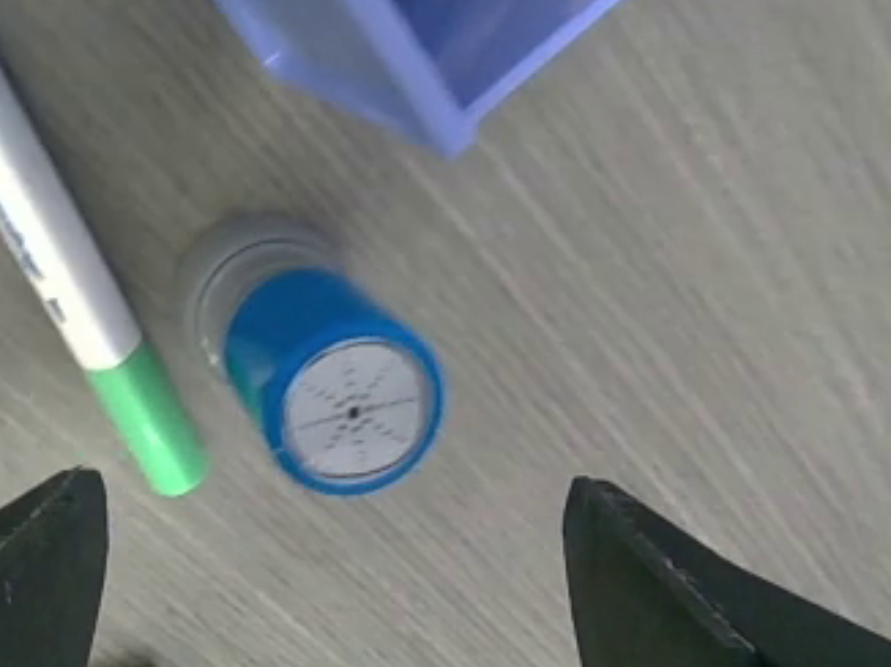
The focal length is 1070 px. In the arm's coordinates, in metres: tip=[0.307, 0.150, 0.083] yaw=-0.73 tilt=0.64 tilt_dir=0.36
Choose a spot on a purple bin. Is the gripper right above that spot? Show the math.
Purple bin: at (378, 47)
Spot straight below the gripper: (321, 478)
Error right in the image ≈ 0.003 m
Error up in the image ≈ 0.060 m
Image right, in the arm's axes = (cos(yaw), sin(yaw)) = (cos(-0.73), sin(-0.73)) = (0.745, -0.667)
Image up, in the arm's axes = (-sin(yaw), cos(yaw)) = (0.667, 0.745)
Move = error right × image right + error up × image up = 0.003 × (0.745, -0.667) + 0.060 × (0.667, 0.745) = (0.042, 0.043) m
Target = tip + move = (0.307, 0.150) + (0.042, 0.043) = (0.349, 0.193) m
Length of the move = √(0.042² + 0.043²) = 0.060 m
Lined up (within 0.02 m)? 0.060 ≥ 0.02, so no
